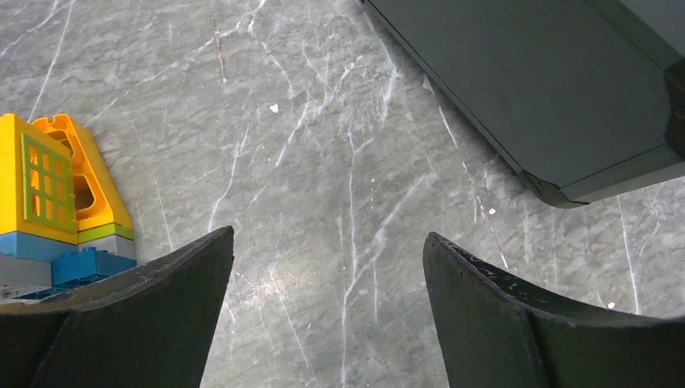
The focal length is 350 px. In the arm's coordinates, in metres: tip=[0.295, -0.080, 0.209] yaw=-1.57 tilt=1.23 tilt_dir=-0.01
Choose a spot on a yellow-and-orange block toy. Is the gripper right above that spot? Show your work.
Yellow-and-orange block toy: at (63, 210)
Going straight down, the gripper lands at: (326, 284)
Error right in the image ≈ -0.229 m
Error up in the image ≈ 0.051 m
Image right, in the arm's axes = (cos(yaw), sin(yaw)) = (cos(-1.57), sin(-1.57)) = (0.001, -1.000)
Image up, in the arm's axes = (-sin(yaw), cos(yaw)) = (1.000, 0.001)
Move = error right × image right + error up × image up = -0.229 × (0.001, -1.000) + 0.051 × (1.000, 0.001) = (0.051, 0.229) m
Goal = tip + move = (0.295, -0.080) + (0.051, 0.229) = (0.346, 0.149) m
Distance to move = √(0.051² + 0.229²) = 0.235 m
Lined up (within 0.02 m)? 0.235 ≥ 0.02, so no
